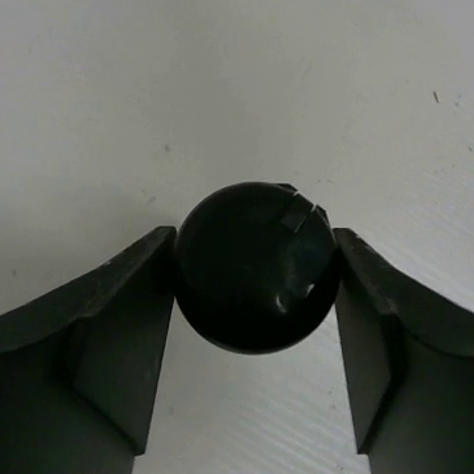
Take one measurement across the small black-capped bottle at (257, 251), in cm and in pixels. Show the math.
Real size ≈ 4.2 cm
Edges: (257, 182), (257, 354)
Apparent size = 354 − 182 = 172 px
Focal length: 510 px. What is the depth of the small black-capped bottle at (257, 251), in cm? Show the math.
Depth = focal length × real size ÷ apparent size = 510 × 4.2 ÷ 172 = 12.5 cm
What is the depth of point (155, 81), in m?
0.236
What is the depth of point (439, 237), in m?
0.239
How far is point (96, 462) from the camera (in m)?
0.081
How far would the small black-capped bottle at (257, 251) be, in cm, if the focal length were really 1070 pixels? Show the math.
Depth = focal length × real size ÷ apparent size = 1070 × 4.2 ÷ 172 = 26.1 cm
